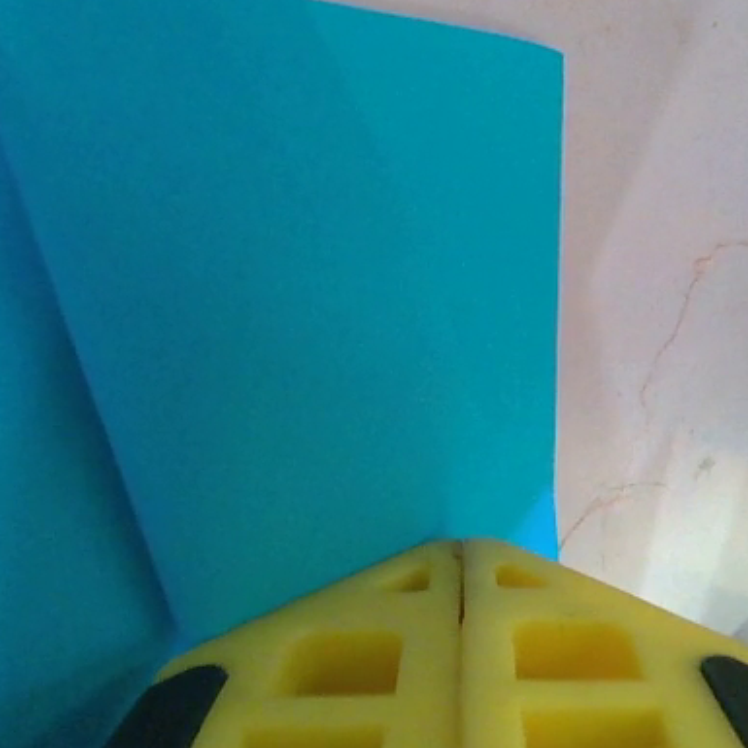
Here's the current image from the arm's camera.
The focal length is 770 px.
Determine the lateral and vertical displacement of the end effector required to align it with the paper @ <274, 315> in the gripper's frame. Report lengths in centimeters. 1.8 left and 3.9 up
